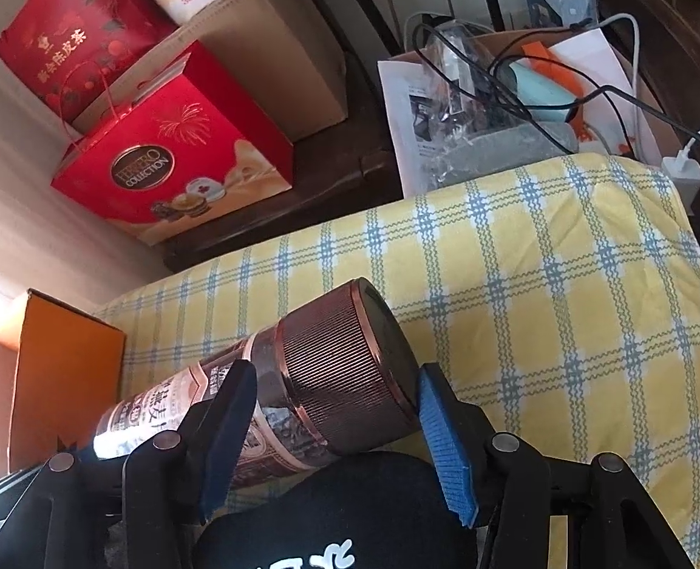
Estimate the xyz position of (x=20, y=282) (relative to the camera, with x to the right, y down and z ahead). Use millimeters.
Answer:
(-471, 1, 380)

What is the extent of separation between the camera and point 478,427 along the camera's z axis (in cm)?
8.4

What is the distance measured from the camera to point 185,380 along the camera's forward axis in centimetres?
14.2

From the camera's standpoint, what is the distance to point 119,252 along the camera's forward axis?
1.777ft

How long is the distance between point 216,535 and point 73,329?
7.20 inches

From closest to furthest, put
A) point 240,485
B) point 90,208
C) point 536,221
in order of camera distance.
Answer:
point 240,485 → point 536,221 → point 90,208

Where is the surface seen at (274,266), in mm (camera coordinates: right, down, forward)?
(-46, -11, 226)

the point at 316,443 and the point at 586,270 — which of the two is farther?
the point at 586,270

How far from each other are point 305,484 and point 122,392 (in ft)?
0.650

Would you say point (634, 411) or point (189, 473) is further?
point (634, 411)

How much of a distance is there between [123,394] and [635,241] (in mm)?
350

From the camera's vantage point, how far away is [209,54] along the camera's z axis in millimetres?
379

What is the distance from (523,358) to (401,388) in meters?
0.067

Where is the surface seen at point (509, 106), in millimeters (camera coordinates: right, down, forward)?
(167, -183, 331)

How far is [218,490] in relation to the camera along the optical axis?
0.072 m

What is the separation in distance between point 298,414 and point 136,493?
67 mm

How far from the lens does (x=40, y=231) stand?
0.370 metres

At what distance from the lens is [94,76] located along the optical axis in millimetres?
372

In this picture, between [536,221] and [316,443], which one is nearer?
[316,443]

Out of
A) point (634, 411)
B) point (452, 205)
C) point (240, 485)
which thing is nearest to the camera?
point (634, 411)

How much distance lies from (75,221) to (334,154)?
0.419 meters

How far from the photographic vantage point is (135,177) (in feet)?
1.488

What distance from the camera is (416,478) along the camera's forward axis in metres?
0.112
